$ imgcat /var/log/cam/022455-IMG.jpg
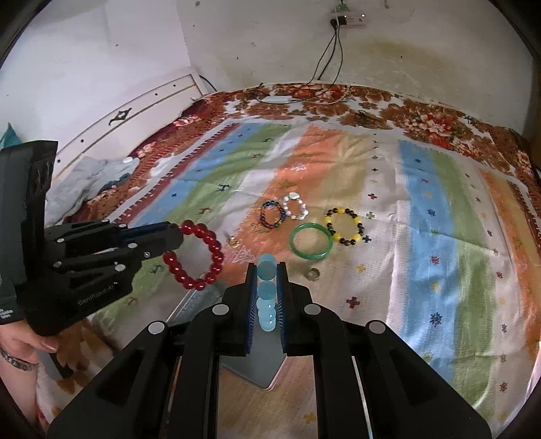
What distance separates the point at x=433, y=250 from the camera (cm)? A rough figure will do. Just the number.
29

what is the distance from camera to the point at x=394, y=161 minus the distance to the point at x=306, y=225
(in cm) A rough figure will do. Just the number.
11

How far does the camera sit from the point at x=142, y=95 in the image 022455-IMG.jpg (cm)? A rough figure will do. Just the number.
80

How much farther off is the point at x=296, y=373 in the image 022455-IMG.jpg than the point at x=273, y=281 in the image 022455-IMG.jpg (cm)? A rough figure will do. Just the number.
8

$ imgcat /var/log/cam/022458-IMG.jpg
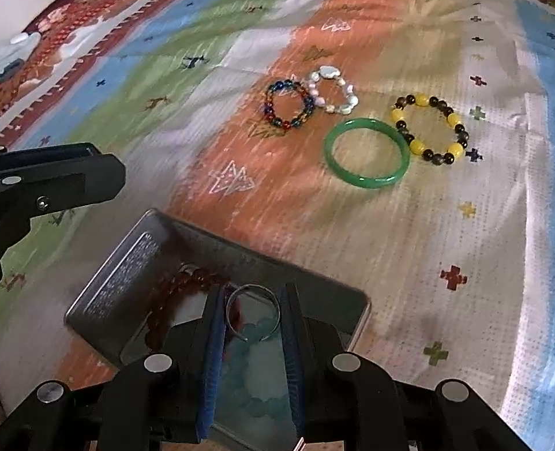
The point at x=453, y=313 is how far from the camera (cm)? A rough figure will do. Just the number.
21

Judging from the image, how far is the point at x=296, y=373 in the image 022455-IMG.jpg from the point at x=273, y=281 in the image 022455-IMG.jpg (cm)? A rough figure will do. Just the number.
17

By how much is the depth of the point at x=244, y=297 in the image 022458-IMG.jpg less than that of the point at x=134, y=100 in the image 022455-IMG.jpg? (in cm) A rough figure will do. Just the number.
54

